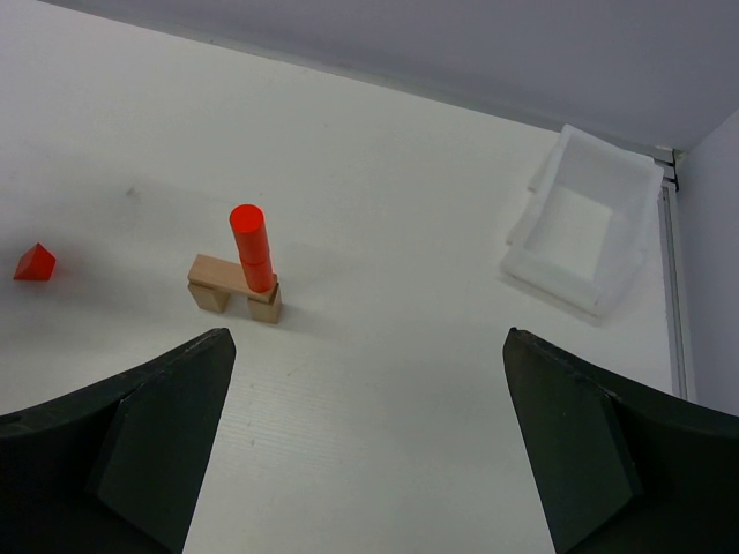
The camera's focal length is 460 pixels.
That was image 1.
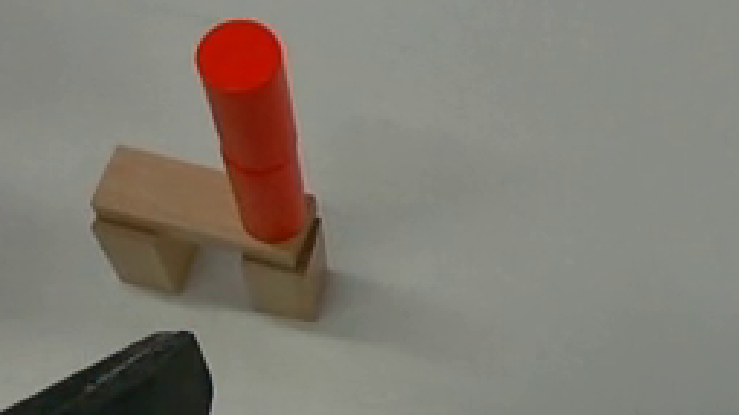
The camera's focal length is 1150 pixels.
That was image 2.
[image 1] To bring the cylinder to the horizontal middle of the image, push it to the right.
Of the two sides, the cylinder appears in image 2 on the left.
